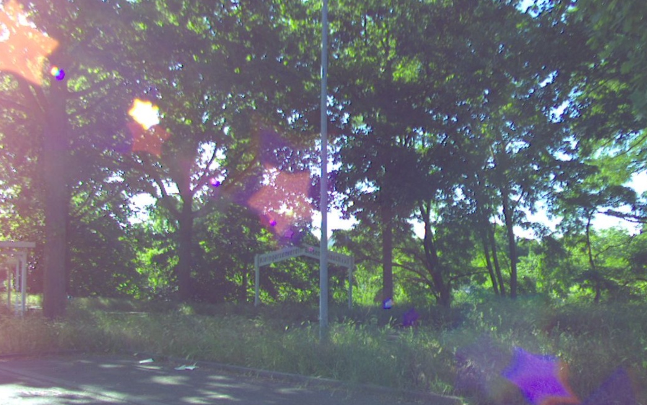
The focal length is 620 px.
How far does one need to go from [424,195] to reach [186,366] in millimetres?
6728

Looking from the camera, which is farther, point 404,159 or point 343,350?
point 404,159

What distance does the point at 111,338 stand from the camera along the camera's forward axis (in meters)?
12.3

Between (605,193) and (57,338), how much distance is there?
17.6 m

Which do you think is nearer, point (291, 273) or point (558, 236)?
point (558, 236)

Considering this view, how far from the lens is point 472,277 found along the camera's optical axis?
983 inches

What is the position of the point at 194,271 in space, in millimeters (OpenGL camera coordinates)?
(-5362, -2822, -25643)

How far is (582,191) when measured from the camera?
2141 centimetres

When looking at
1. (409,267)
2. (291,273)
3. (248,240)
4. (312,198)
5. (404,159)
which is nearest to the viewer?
(404,159)

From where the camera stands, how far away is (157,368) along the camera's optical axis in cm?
1055

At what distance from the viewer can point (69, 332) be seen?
12.1m

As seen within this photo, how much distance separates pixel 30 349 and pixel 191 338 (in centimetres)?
304

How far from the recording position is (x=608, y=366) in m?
6.44

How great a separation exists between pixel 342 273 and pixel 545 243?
30.2 ft

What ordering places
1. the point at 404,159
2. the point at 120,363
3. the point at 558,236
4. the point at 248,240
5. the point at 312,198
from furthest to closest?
the point at 248,240
the point at 558,236
the point at 312,198
the point at 404,159
the point at 120,363

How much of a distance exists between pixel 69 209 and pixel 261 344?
5.60m

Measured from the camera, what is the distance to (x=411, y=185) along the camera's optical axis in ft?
44.9

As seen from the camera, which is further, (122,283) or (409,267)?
(122,283)

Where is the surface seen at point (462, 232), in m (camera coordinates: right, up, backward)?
(4.37, -0.93, -19.48)

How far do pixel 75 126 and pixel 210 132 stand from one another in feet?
11.0

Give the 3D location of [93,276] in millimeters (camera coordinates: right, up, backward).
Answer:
(-11919, -3726, -31933)

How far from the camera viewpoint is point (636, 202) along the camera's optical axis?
21.2 m

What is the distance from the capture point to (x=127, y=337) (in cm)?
1224
